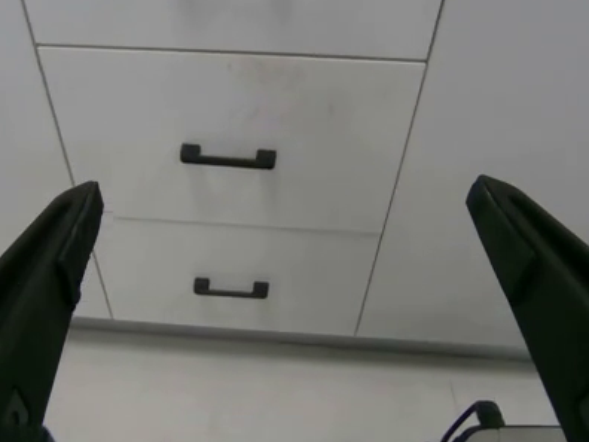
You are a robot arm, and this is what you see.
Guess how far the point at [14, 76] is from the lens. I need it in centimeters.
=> 46.5
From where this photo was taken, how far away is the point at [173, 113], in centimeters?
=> 48.8
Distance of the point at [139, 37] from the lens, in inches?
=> 17.4
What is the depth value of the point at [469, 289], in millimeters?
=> 640
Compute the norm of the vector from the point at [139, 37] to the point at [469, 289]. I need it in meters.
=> 0.488
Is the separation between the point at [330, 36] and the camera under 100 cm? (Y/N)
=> Y
